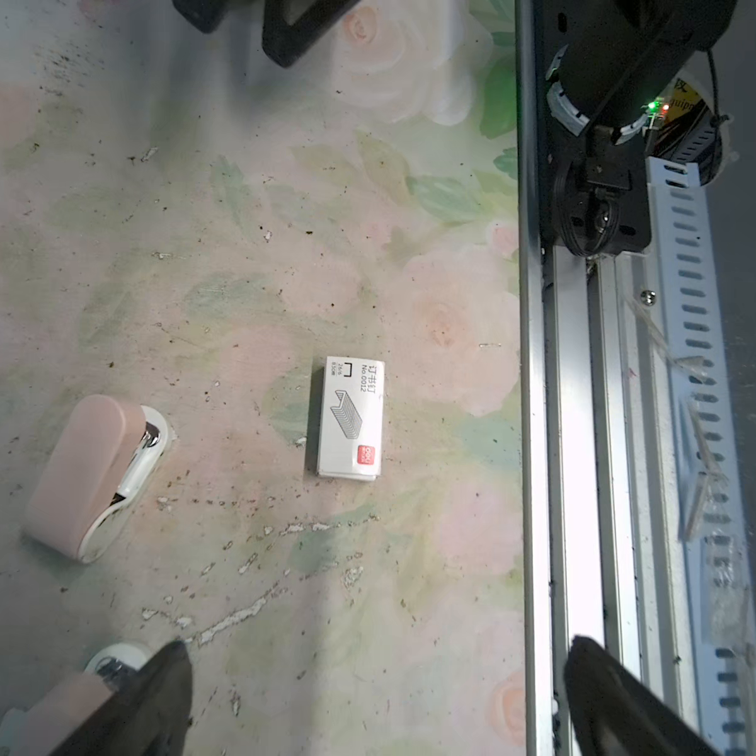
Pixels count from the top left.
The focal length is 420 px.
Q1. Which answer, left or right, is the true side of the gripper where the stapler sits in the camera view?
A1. left

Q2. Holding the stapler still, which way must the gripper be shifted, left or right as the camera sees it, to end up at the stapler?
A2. left

